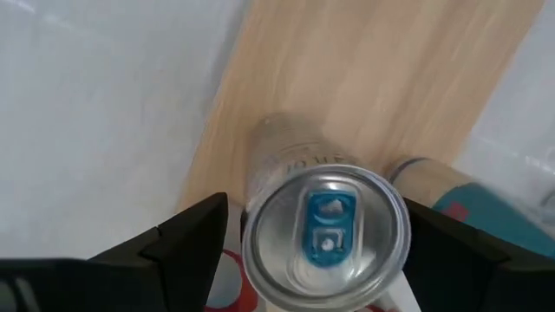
> Determine how far the end effector tips are from the slim can at pixel (x=323, y=227). In inches, please. Tell me briefly.
I estimate 0.9 in.
